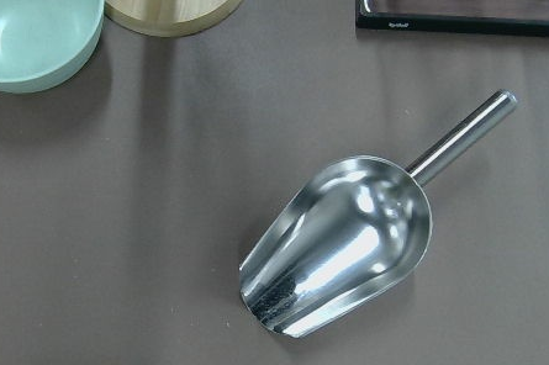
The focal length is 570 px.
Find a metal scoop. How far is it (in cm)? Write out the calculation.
Position in the image: (343, 248)
Endpoints: (341, 162), (427, 248)
Apparent size = sqrt((427 - 341)^2 + (248 - 162)^2) = 122 px
Physical size: about 8.7 cm
Depth = focal length * physical size / apparent size = 570 * 8.7 / 122 = 40.6 cm
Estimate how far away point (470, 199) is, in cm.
45.1
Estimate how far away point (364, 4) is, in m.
0.470
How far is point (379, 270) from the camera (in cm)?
41.6
